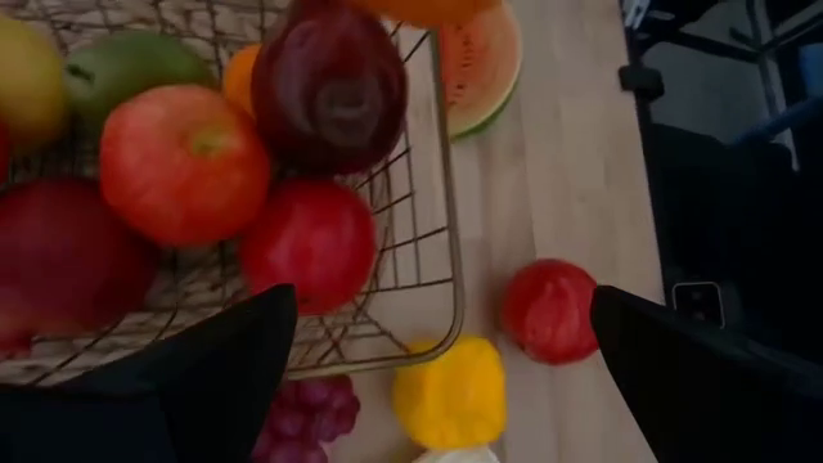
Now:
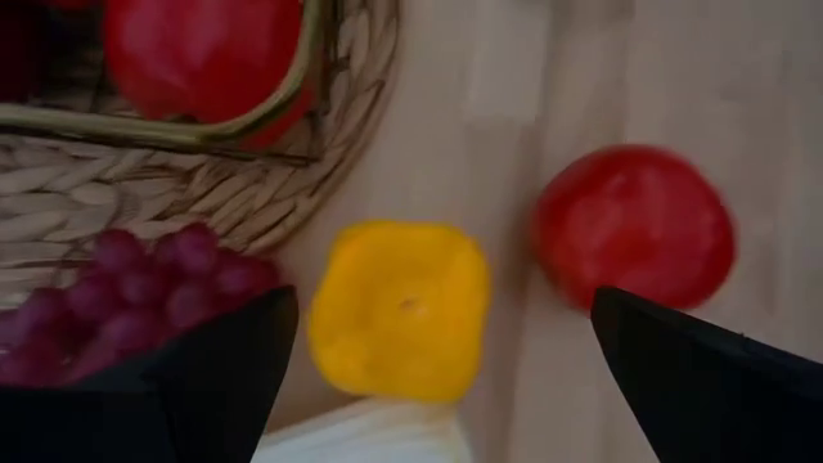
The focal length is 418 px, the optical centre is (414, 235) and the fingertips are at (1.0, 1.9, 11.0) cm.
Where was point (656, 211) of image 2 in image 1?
[573, 303]
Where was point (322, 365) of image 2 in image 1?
[427, 440]
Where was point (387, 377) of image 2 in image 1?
[468, 436]
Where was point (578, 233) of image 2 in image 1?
[535, 322]
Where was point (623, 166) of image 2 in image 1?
[549, 276]
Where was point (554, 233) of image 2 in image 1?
[524, 323]
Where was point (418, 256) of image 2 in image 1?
[467, 361]
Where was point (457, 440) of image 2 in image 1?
[495, 460]
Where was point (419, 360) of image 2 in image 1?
[478, 422]
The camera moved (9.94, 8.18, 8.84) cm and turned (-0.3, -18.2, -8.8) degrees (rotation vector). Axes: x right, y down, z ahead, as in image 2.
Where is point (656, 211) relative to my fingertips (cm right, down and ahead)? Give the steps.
In image 1: (573, 303)
Lens distortion: small
Corrected for the turn = (573, 303) rotated by (0.3, 18.2, 8.8) degrees = (736, 354)
Disparity in y = 354 - 211 = 143 px
Pixels from centre = 354 - 235 = 119 px
Depth = (focal length × move down - pixels from centre × move ahead) / disparity = (418 × 8.18 - 119 × 8.84) / 143 = (3419.24 - 1051.96) / 143 = 2367.28 / 143 = 16.6 cm
Right of the camera = (x - centre x) × depth / focal length = (656 - 414) × 16.6 / 418 = 9.6 cm
Down from the camera = (y - centre y) × depth / focal length = (211 - 235) × 16.6 / 418 = -1.0 cm
From the fingertips = (right, down, depth) - fingertips = (9.6, -1.0, 16.6) - (1.0, 1.9, 11.0) = (8.6, -2.9, 5.6) cm
Between the fingers? no
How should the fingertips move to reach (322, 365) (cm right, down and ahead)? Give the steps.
In image 1: (427, 440)
Lens distortion: small
Corrected for the turn = (427, 440) rotated by (0.3, 18.2, 8.8) degrees = (531, 458)
Disparity in x = 531 - 322 = 209 px
Pixels from centre = 531 - 414 = 117 px
Depth = (focal length × move right - pixels from centre × move ahead) / disparity = (418 × 9.94 - 117 × 8.84) / 209 = (4154.92 - 1034.28) / 209 = 3120.64 / 209 = 14.9 cm
Right of the camera = (x - centre x) × depth / focal length = (322 - 414) × 14.9 / 418 = -3.3 cm
Down from the camera = (y - centre y) × depth / focal length = (365 - 235) × 14.9 / 418 = 4.6 cm
From the fingertips = (right, down, depth) - fingertips = (-3.3, 4.6, 14.9) - (1.0, 1.9, 11.0) = (-4.3, 2.7, 3.9) cm
Between the fingers? no
